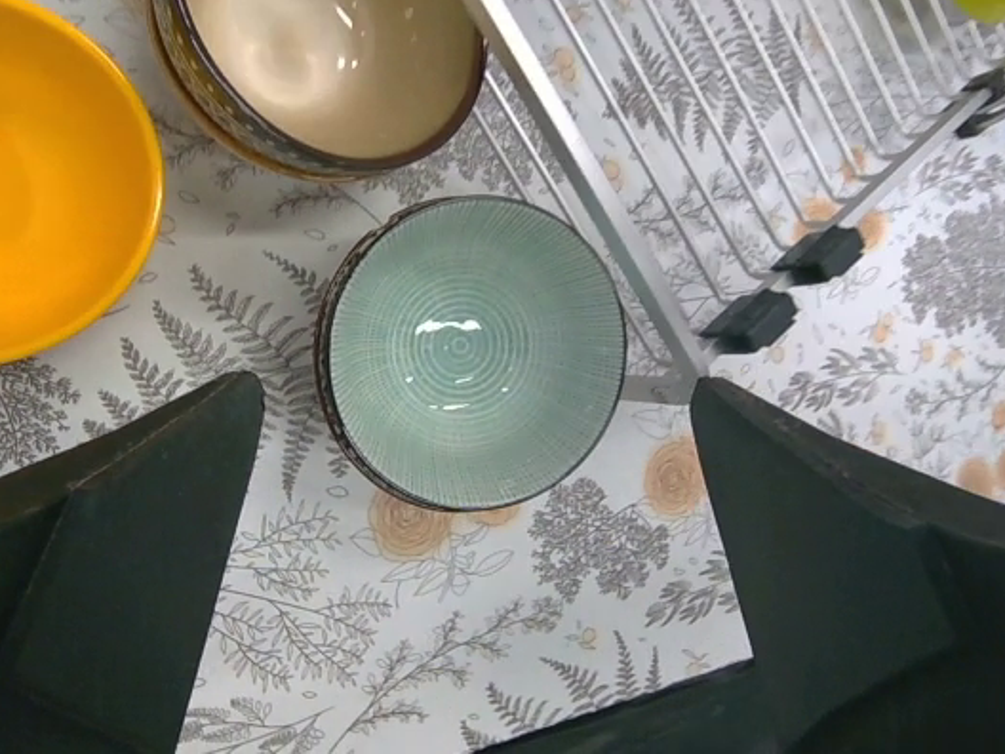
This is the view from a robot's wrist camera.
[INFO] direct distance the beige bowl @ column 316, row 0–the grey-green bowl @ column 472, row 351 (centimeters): 14.3
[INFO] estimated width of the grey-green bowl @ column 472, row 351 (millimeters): 114
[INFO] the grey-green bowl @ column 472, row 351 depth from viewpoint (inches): 11.5
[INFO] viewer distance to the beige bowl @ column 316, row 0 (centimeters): 27.3
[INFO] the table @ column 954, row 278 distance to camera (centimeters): 49.7
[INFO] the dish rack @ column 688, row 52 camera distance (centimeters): 40.2
